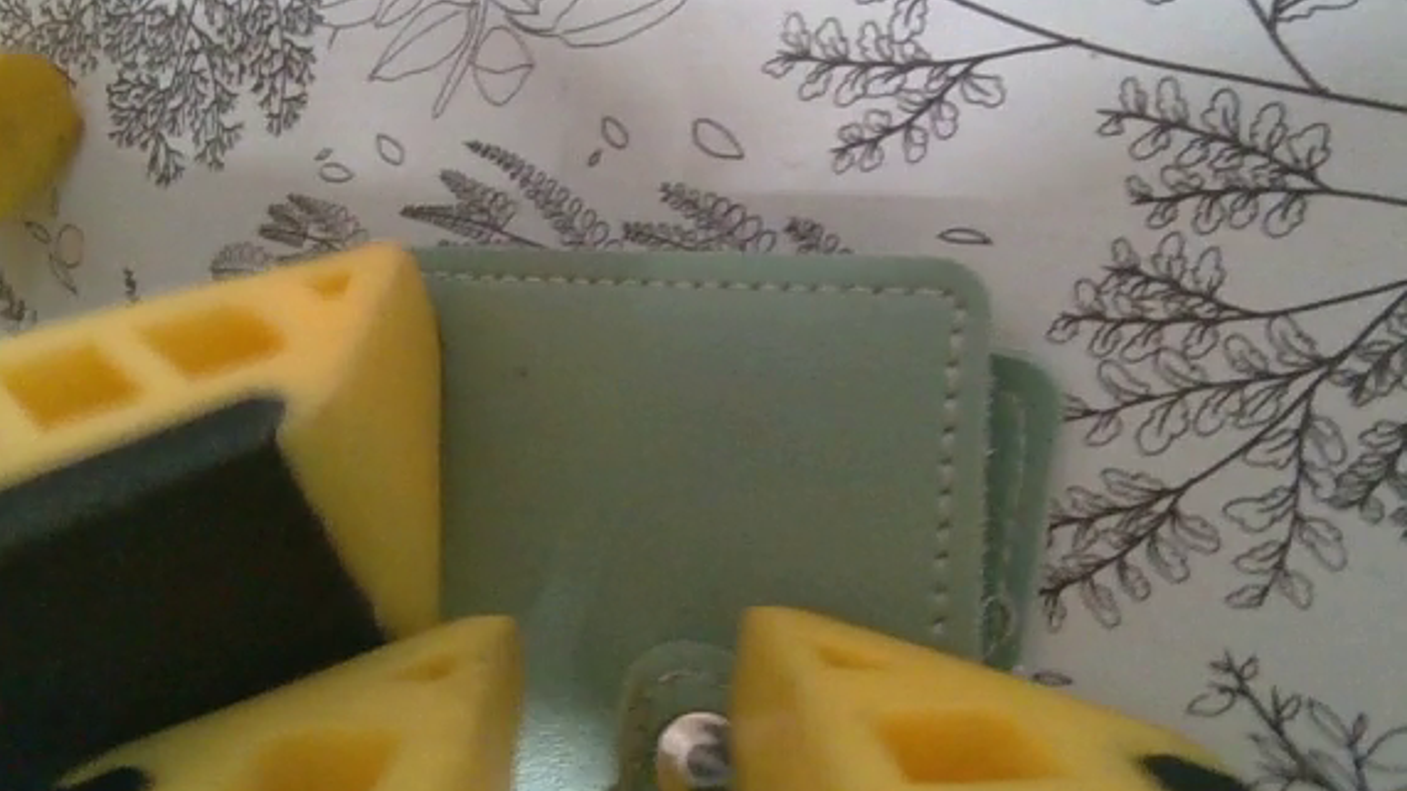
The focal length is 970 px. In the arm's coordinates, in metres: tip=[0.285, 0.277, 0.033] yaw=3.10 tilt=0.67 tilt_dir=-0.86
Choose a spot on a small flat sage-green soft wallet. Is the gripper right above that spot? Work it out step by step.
Small flat sage-green soft wallet: at (696, 442)
Spot straight below the gripper: (651, 647)
Offset right in the picture ~ 0.004 m
Offset up in the picture ~ 0.020 m
Picture right, in the arm's axes = (cos(yaw), sin(yaw)) = (cos(3.10), sin(3.10)) = (-0.999, 0.042)
Picture up, in the arm's axes = (-sin(yaw), cos(yaw)) = (-0.042, -0.999)
Move = offset right * picture right + offset up * picture up = 0.004 * (-0.999, 0.042) + 0.020 * (-0.042, -0.999) = (-0.005, -0.020) m
Target = tip + move = (0.285, 0.277) + (-0.005, -0.020) = (0.280, 0.257) m
Distance to move = sqrt((-0.005)**2 + (-0.020)**2) = 0.021 m
Lined up (within 0.02 m)? 0.021 >= 0.02, so no
